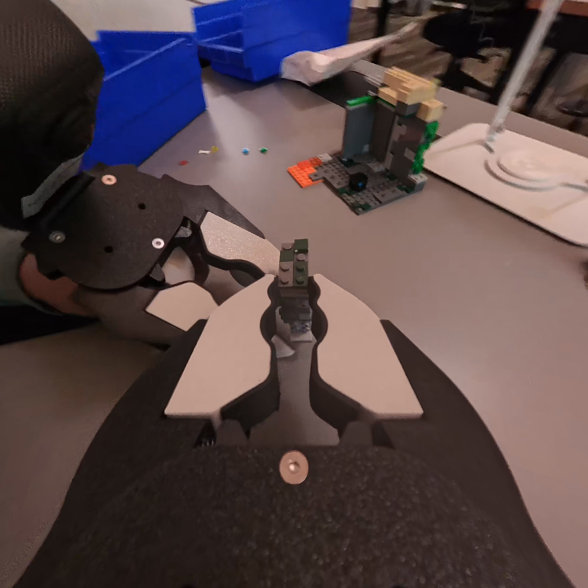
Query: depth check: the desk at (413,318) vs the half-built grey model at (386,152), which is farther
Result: It would be the half-built grey model.
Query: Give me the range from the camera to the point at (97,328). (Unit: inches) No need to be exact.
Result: Close to 9 inches.
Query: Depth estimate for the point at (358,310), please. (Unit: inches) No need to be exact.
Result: Roughly 4 inches.
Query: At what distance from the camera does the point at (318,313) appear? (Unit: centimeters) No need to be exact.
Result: 10 centimeters.
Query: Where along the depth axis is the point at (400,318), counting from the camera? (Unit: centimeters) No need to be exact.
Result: Looks like 22 centimeters.
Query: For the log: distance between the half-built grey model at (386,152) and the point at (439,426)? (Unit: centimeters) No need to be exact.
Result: Just about 35 centimeters.
